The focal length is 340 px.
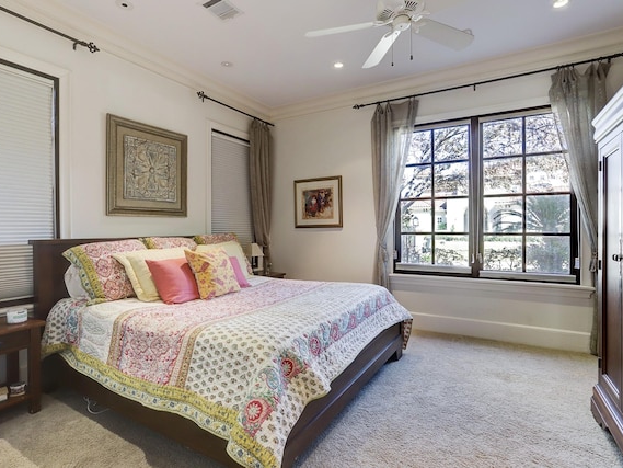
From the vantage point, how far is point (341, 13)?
273cm

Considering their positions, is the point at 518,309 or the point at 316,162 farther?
the point at 316,162

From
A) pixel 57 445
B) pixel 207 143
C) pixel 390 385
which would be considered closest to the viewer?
pixel 57 445

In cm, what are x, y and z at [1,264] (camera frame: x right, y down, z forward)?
(-220, 22, 233)

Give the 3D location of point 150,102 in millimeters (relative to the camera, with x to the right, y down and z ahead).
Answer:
(-1608, -1309, 3333)

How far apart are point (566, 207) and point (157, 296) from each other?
12.5 feet

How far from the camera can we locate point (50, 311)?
2426mm

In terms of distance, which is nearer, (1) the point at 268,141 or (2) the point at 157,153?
(2) the point at 157,153

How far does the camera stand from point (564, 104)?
3269 mm

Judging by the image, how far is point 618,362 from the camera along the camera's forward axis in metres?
1.88

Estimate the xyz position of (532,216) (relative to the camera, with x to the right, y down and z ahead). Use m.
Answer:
(2.24, -0.18, 3.56)

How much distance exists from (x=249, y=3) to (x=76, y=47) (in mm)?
1488

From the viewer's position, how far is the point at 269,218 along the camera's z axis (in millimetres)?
4844

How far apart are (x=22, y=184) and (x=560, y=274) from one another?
4.75 meters

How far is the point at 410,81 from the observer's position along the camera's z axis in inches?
157

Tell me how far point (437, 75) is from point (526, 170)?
1.40m

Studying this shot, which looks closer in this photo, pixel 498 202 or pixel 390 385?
pixel 390 385

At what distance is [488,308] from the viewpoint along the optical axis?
373cm

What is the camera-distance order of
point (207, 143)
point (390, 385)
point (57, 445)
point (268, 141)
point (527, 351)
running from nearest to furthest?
point (57, 445) → point (390, 385) → point (527, 351) → point (207, 143) → point (268, 141)

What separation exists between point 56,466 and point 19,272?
1.44m

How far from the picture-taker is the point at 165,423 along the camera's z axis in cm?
176

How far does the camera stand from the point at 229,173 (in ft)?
14.2

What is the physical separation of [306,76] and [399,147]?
1.34 metres
